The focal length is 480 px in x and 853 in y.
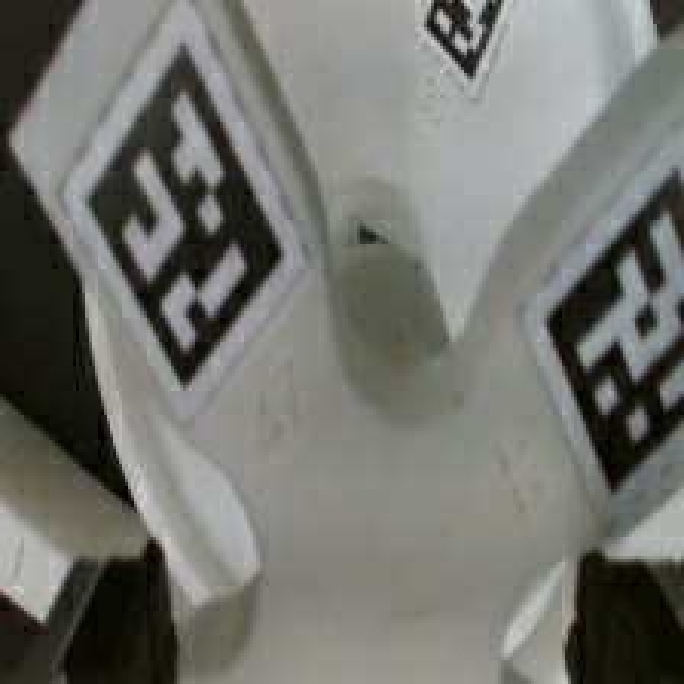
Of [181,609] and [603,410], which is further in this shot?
[181,609]

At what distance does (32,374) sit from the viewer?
198mm

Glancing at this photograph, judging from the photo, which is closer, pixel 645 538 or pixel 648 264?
pixel 648 264

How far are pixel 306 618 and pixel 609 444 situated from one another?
51mm

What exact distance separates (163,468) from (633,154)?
175 mm

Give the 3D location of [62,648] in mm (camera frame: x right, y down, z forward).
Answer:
(-40, 25, 68)

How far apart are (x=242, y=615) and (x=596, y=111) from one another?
0.152 meters

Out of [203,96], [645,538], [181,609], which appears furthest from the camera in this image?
[181,609]

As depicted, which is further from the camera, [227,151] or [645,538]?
[645,538]

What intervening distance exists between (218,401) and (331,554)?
2.3 centimetres

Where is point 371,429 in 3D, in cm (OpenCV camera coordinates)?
(0.4, 0.8, 7.6)

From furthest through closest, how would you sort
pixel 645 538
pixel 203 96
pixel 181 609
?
pixel 181 609
pixel 645 538
pixel 203 96

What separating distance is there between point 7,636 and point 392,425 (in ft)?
0.757

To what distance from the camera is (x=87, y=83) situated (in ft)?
0.222

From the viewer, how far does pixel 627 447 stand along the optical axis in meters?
0.076

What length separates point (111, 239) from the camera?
2.83 inches

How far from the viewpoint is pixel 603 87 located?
16.5 cm

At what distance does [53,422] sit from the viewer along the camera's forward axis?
0.202 metres

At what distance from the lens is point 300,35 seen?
0.167 metres

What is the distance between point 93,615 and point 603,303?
3.11 inches

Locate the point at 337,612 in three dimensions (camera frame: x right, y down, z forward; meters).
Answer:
(-0.002, 0.026, 0.082)

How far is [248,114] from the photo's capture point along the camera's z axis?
68mm

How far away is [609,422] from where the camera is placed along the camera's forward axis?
7.5 cm
